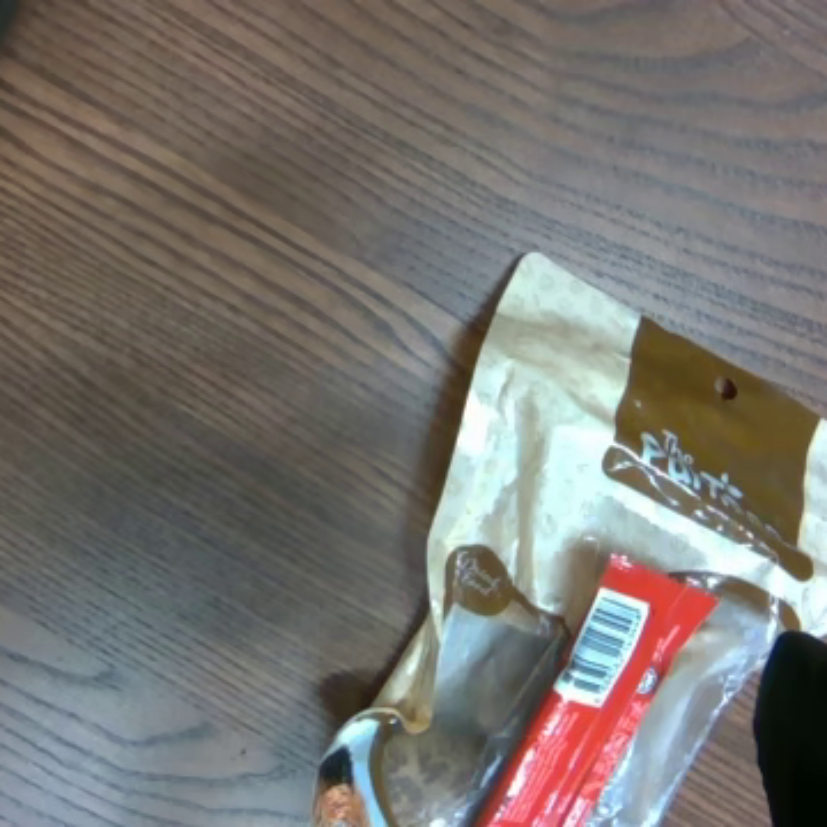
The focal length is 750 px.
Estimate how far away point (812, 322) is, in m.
0.242
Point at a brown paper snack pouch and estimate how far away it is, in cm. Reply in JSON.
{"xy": [637, 455], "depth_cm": 21.2}
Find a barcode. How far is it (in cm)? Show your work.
Position in the image: (607, 642)
Endpoints: (578, 702), (627, 596)
Span in pixels = sqrt((627 - 578)^2 + (702 - 596)^2) = 117 px
Physical span ≈ 3.3 cm
Depth = focal length * physical span / span in pixels = 750 * 3.3 / 117 = 21.2 cm
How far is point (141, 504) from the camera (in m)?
0.252
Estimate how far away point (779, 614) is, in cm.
21.2
